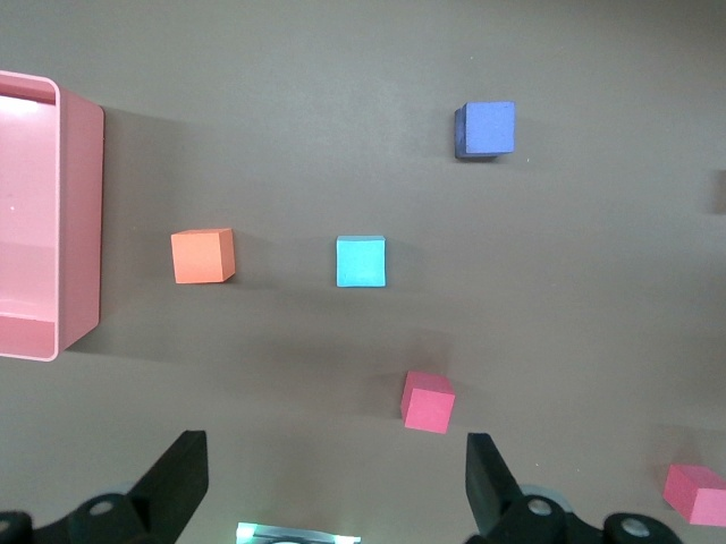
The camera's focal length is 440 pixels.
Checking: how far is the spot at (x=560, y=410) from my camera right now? 66.5 cm
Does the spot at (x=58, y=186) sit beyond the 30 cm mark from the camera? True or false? true
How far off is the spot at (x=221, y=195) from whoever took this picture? 59.0 cm
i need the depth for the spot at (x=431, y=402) 59.2 cm
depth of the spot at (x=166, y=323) 62.3 cm
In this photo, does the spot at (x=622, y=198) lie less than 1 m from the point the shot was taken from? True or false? true
